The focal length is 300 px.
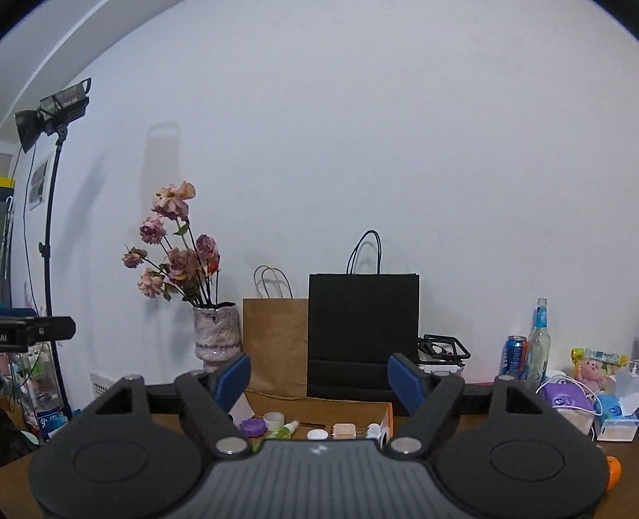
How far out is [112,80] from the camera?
101.3 centimetres

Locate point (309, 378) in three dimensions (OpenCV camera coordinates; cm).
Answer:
(-2.9, 21.9, 69.4)

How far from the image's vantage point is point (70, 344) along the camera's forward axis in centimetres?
117.4

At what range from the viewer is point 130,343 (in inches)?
39.89

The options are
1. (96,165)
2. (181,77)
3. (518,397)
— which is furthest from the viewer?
(96,165)

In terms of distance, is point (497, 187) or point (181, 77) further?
point (181, 77)

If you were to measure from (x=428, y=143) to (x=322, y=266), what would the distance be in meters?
0.441

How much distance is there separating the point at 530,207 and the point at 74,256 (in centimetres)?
186.8

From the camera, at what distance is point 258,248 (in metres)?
0.829

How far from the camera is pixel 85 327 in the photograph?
3.640ft

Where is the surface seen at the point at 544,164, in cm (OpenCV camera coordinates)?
(61.8, -34.3, 59.7)

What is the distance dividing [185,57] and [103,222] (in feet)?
2.639

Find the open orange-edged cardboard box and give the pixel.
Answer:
(387, 415)

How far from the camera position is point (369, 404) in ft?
1.870

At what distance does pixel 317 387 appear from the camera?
0.688 m

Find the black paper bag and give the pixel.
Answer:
(363, 331)

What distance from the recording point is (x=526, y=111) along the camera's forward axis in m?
0.591

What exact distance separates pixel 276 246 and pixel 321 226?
13.7 centimetres

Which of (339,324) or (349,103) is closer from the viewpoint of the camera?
(339,324)
